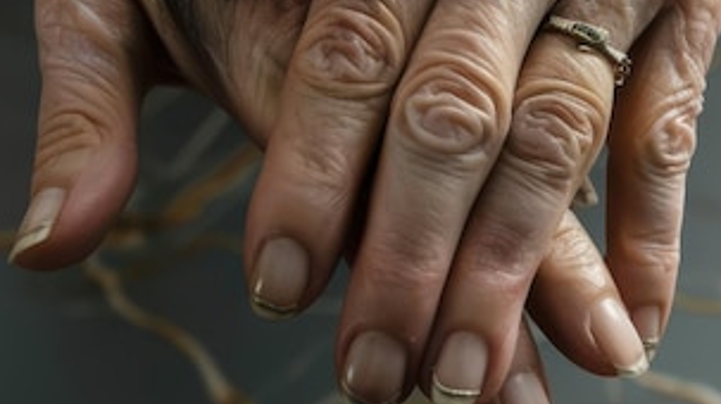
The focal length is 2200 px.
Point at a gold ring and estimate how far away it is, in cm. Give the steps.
Pixel: (593, 43)
Endpoints: (548, 17), (631, 72)
Size in pixels = √((631 - 548)² + (72 - 17)²) = 100 px
Real size ≈ 2.0 cm
Depth = focal length × real size / size in pixels = 2200 × 2.0 / 100 = 44.0 cm
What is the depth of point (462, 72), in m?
0.428
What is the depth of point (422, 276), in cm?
42.2
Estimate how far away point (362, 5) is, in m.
0.438
